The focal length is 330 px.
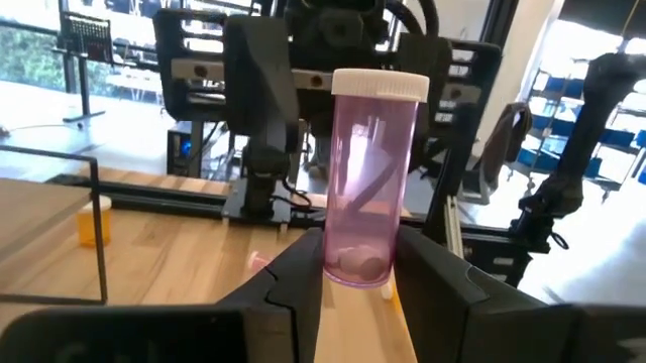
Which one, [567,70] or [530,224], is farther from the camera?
[567,70]

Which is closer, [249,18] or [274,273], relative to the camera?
[274,273]

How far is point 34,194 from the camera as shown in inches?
11.74

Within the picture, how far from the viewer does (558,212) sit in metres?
0.674

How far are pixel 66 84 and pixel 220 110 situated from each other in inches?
185.35

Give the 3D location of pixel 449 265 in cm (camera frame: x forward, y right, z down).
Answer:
(7.5, 2.8, 1.9)

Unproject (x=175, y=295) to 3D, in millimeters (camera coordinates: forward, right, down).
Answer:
(413, -192, 142)

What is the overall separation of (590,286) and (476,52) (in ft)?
9.250

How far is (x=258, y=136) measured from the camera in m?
0.160

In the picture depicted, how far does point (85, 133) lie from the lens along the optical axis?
3.271 metres

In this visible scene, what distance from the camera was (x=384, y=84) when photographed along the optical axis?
0.084 m

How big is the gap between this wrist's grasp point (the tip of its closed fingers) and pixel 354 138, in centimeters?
3.7

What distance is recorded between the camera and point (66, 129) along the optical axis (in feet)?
10.689

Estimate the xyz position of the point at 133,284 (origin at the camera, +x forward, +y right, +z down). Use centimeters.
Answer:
(41.7, -24.8, 12.9)

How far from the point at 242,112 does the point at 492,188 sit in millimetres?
2378

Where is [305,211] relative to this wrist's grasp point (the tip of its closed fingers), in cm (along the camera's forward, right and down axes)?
(55.3, -5.3, 3.5)

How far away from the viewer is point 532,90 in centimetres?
365.9

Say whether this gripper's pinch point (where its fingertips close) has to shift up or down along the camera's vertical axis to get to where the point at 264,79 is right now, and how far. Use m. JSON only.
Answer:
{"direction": "up", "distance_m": 0.063}

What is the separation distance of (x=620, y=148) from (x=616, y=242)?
1.252 metres

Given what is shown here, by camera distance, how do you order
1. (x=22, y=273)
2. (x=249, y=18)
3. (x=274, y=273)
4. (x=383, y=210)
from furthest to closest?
(x=22, y=273), (x=249, y=18), (x=383, y=210), (x=274, y=273)

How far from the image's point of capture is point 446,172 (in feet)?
2.028

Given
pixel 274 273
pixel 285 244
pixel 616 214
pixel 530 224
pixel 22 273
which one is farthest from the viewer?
pixel 616 214

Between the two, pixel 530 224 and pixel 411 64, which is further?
pixel 530 224

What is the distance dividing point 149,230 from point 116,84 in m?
4.043

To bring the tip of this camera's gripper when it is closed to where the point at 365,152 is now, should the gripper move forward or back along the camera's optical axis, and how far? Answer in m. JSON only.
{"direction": "back", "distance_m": 0.018}

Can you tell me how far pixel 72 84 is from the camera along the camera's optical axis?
370.6 cm

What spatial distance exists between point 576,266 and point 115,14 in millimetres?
4860
